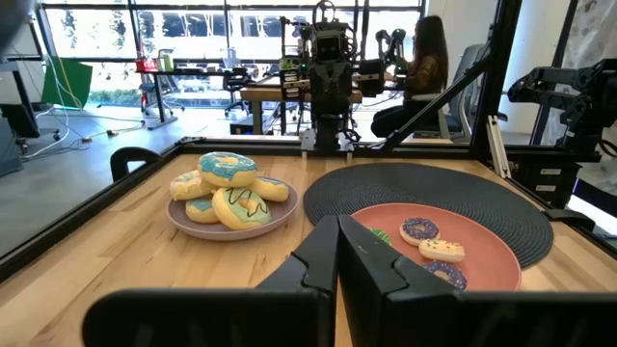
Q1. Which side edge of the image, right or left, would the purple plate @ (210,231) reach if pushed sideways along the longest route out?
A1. right

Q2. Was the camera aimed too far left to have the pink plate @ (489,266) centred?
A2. yes

